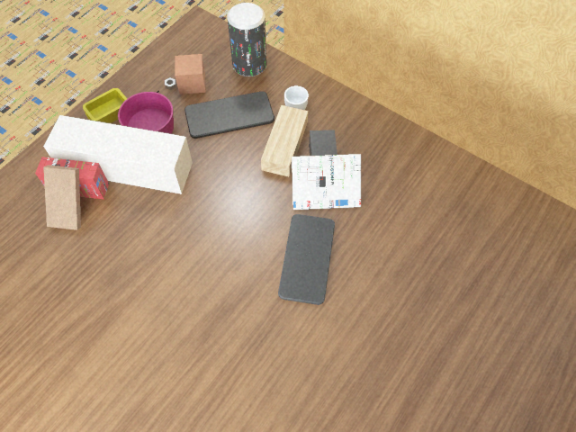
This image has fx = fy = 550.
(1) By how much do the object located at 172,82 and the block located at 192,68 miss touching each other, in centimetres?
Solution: About 0.6 cm.
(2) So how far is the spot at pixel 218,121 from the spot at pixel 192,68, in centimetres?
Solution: About 10.8 cm.
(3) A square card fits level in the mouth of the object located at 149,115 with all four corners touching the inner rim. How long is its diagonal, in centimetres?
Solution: About 8.9 cm.
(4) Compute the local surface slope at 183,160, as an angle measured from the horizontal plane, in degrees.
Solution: About 90°.
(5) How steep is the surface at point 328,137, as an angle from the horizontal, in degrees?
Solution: About 0°.
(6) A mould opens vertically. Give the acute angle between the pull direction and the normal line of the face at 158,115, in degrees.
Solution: About 0°.
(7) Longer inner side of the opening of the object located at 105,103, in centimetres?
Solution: About 6.3 cm.
